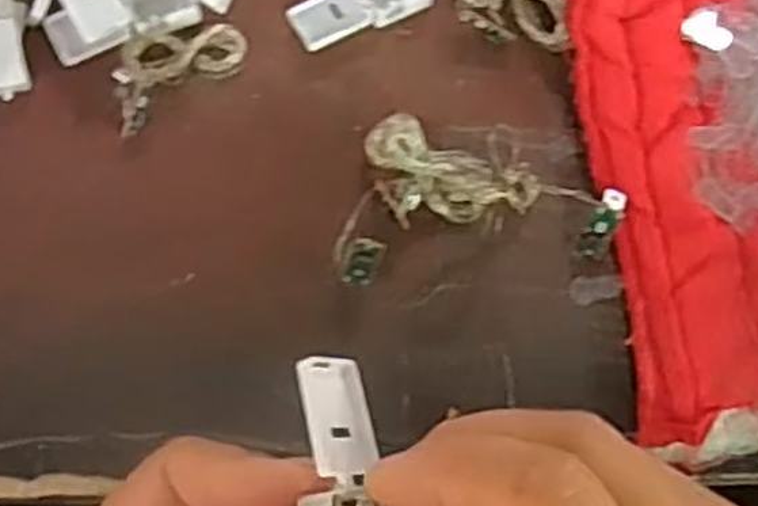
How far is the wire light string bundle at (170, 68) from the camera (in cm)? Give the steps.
Endpoints: (120, 114), (245, 36)
Actual size: about 5.5 cm
Size in pixels = sqrt((245 - 120)^2 + (114 - 36)^2) = 147 px
Focal length: about 970 px
Distance = focal length * actual size / size in pixels = 970 * 5.5 / 147 = 36.3 cm
